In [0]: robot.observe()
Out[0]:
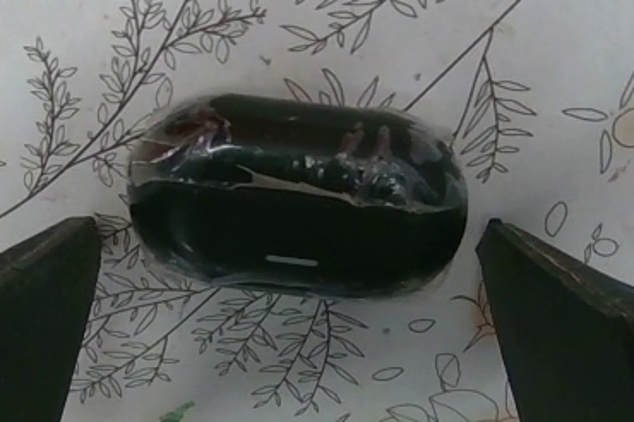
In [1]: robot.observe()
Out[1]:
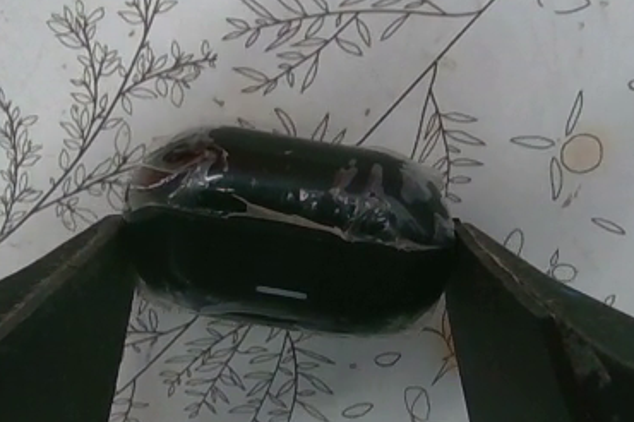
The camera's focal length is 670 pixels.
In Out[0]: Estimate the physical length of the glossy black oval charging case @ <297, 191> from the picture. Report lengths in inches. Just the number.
2.5
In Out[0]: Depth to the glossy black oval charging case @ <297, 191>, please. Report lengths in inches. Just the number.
4.8
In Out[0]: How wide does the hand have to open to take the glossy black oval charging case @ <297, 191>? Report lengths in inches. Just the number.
1.4
